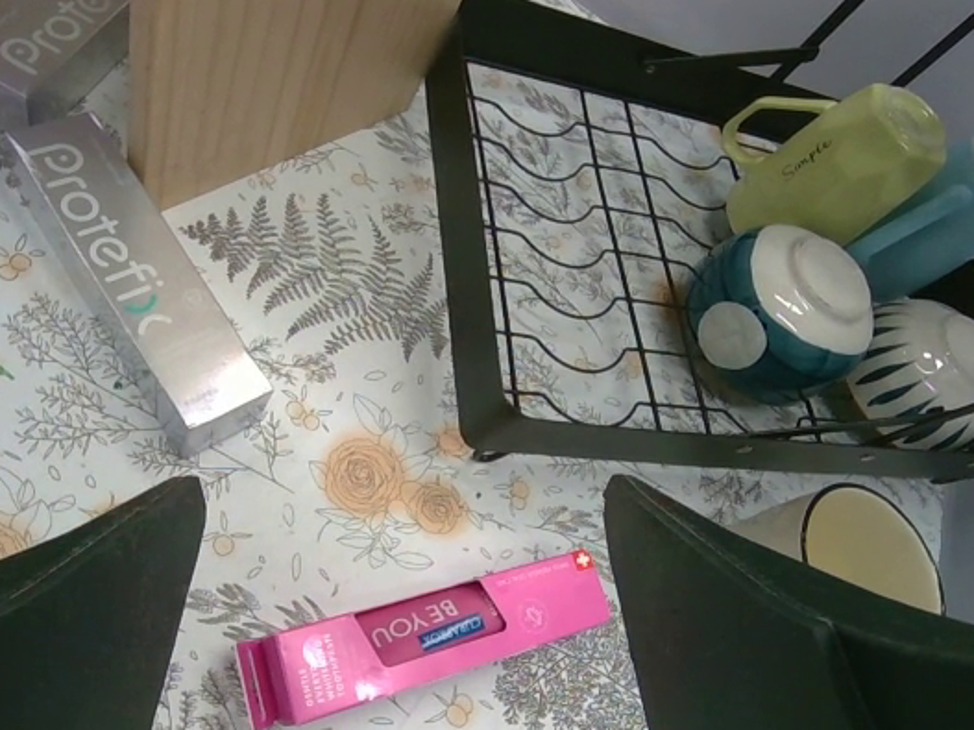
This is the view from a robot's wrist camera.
Along where the gripper points, the separation between its tips and the silver box at (133,272) is 172 millimeters.
Taken left-right from the claw, the pink Curaprox toothpaste box at (305,673) is located 39 millimeters to the left.
Along the tool axis, the pink Curaprox toothpaste box at (305,673) sits beyond the tool tip by 21 millimeters.
Horizontally, the silver box at (133,272) is offset from the gripper to the left.
